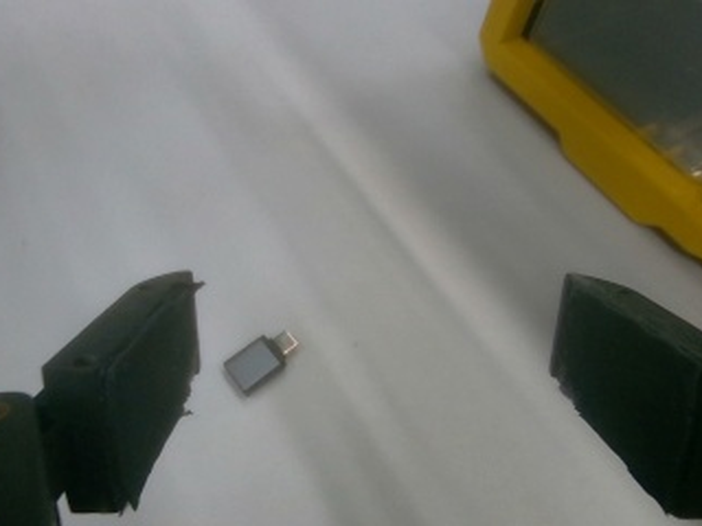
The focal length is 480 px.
Ignore everything else; how wide is the small grey USB adapter? Answer: about 1.4 cm
How long is the small grey USB adapter in actual size? Answer: about 2.6 cm
What is the depth value of the small grey USB adapter? Answer: about 17.5 cm
